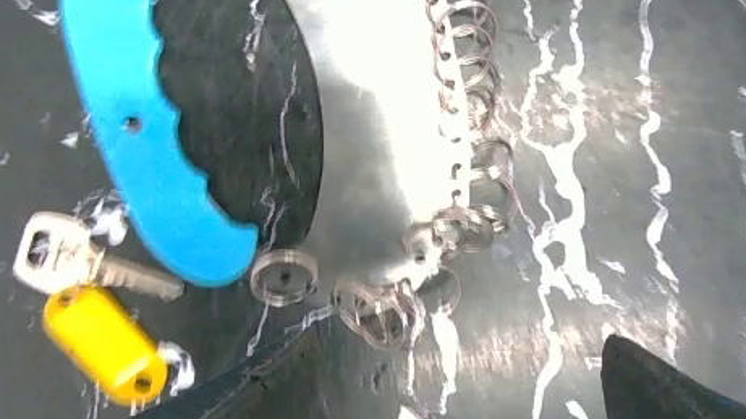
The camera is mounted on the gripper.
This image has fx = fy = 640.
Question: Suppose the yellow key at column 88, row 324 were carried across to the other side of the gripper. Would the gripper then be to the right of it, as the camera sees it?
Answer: no

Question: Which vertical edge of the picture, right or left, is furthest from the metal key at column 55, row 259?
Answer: right

